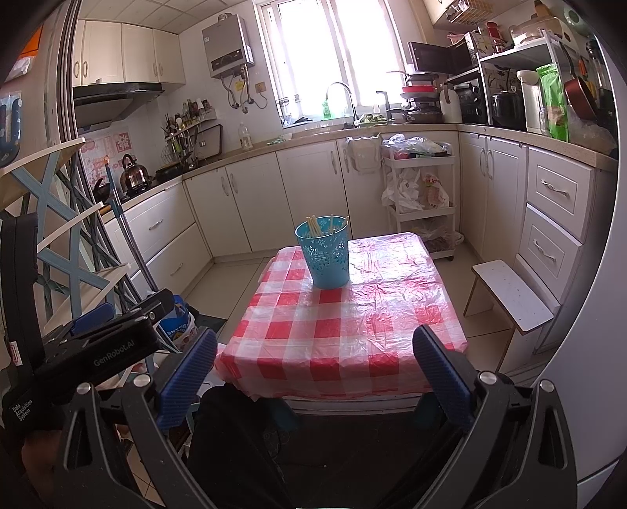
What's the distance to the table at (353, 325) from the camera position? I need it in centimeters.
around 50.6 centimeters

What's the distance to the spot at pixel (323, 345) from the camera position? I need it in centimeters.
around 47.2 centimeters

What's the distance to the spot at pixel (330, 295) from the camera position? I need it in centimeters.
around 61.3 centimeters

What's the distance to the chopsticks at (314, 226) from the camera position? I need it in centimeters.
around 65.1 centimeters

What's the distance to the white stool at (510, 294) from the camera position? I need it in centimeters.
around 64.0 centimeters

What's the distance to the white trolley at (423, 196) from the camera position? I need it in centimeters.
around 119.7 centimeters

